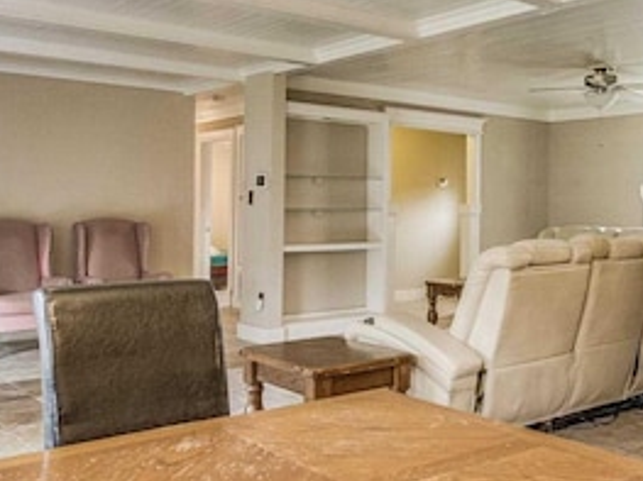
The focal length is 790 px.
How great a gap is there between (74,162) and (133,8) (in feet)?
8.05

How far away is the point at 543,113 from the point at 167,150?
179 inches

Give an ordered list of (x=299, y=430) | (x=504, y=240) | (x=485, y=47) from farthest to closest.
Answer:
(x=504, y=240)
(x=485, y=47)
(x=299, y=430)

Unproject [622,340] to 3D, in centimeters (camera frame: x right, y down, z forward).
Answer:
(167, 56, 420)

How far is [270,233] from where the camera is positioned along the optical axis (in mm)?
7066

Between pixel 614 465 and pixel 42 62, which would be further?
pixel 42 62

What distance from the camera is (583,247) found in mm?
3861

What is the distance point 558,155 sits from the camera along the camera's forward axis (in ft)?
31.6

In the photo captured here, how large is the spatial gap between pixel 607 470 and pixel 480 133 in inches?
312

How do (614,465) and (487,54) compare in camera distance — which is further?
(487,54)

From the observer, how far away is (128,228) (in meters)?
7.47

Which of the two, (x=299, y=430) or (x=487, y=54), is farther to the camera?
(x=487, y=54)

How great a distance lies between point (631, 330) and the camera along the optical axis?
13.9 feet

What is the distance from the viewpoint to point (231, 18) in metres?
5.55

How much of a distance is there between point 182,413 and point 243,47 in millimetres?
4726

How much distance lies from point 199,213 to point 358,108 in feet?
7.33

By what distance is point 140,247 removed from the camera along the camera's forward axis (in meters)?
7.48

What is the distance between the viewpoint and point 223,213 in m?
11.2

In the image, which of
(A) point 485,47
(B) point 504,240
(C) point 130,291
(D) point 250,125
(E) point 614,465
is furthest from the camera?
(B) point 504,240

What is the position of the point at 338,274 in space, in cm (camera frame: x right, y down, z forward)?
(20, 34, 810)

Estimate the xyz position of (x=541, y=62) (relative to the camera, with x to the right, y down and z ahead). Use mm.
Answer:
(1914, -1554, 6629)

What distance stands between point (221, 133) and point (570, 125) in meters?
4.25

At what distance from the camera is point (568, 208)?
9.50 m
